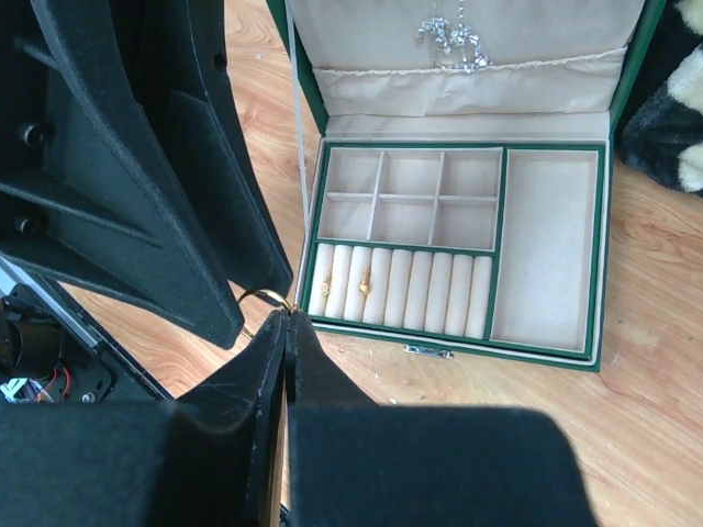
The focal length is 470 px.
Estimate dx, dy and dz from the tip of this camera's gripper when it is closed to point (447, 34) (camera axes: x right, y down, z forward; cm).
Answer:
(8.4, -17.4, 17.7)

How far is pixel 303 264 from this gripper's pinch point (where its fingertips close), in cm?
25.3

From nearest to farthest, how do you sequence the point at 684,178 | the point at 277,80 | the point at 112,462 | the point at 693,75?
the point at 112,462, the point at 693,75, the point at 684,178, the point at 277,80

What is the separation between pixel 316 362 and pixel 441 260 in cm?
28.9

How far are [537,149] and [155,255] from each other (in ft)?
1.055

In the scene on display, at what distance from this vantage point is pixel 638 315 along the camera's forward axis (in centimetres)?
38.6

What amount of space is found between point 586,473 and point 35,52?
425 millimetres

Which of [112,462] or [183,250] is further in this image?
[183,250]

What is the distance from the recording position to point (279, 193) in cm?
48.9

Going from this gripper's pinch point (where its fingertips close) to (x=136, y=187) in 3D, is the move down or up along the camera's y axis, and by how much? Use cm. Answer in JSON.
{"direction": "up", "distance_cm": 3.9}

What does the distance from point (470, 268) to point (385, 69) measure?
166mm

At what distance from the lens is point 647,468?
366 mm

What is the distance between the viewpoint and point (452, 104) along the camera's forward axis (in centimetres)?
37.6

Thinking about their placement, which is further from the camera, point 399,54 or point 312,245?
point 312,245

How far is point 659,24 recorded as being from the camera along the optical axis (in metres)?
0.300

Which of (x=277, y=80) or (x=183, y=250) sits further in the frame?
(x=277, y=80)

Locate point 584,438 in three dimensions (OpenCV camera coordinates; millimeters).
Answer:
(178, 135, 379)

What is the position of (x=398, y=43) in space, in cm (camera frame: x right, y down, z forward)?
(3.3, -15.8, 34.1)

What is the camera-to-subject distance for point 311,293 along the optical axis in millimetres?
400

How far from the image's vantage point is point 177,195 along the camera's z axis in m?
0.126

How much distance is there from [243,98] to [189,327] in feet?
1.446

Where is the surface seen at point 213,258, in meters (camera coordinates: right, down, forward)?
(-0.040, -0.001, 0.133)

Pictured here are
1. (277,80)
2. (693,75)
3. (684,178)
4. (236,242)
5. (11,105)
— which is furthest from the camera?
(277,80)

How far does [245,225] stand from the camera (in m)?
0.153

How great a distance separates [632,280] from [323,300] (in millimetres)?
245

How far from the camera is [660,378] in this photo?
0.375m

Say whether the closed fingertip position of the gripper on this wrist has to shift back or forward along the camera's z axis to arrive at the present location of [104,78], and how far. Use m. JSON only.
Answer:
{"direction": "back", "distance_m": 0.039}
